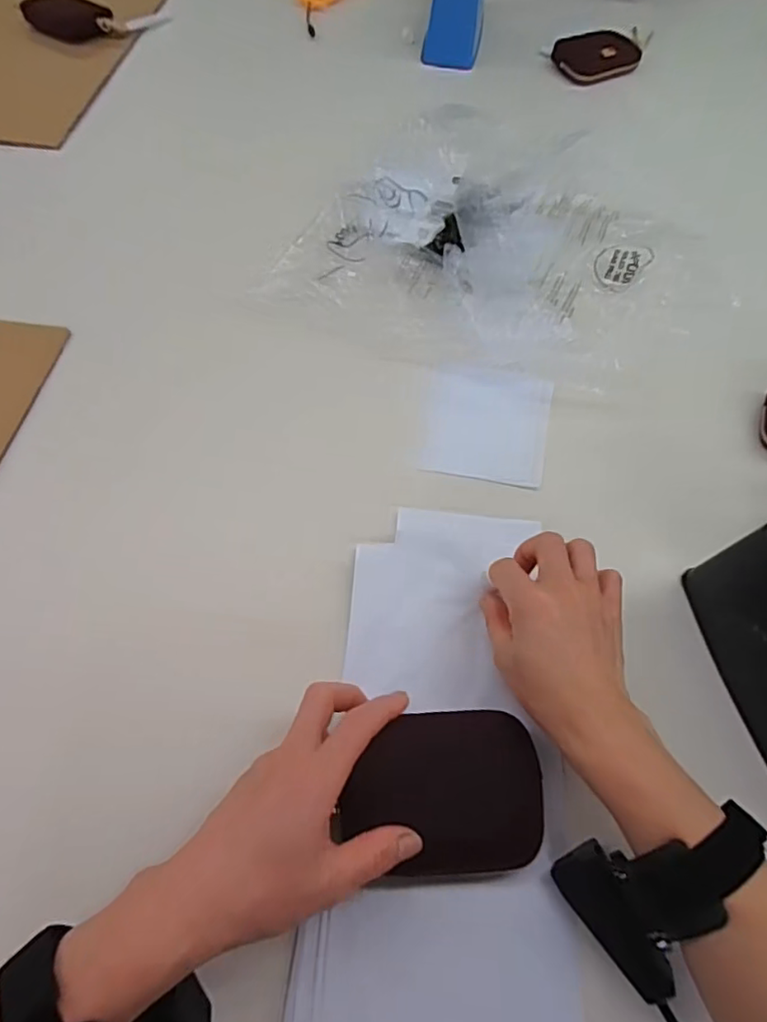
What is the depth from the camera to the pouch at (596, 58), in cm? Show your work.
Edges: (553, 66), (641, 48)
True size across the line of sight: about 12.0 cm
Size in pixels = sqrt((641 - 553)^2 + (66 - 48)^2) = 90 px
Focal length: about 570 px
Depth = focal length * true size / size in pixels = 570 * 12.0 / 90 = 76.0 cm
